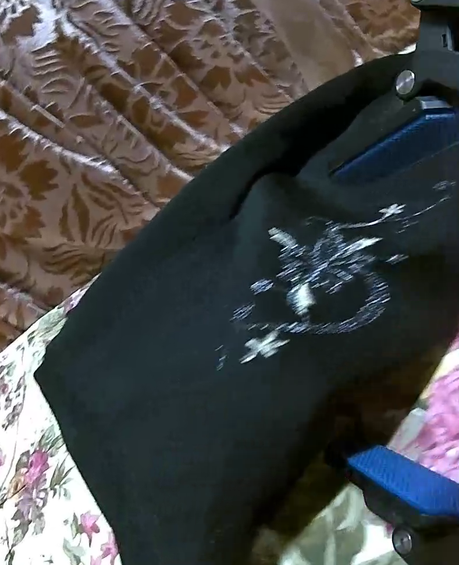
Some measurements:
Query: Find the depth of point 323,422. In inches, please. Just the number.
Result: 4.2
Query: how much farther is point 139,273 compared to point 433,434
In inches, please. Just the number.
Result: 6.4
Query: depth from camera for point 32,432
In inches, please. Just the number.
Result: 10.1
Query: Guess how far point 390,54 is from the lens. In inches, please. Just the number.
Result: 26.5
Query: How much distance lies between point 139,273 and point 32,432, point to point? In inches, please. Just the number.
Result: 6.7
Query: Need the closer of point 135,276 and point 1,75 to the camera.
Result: point 135,276
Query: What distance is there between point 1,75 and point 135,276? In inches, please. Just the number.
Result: 15.4
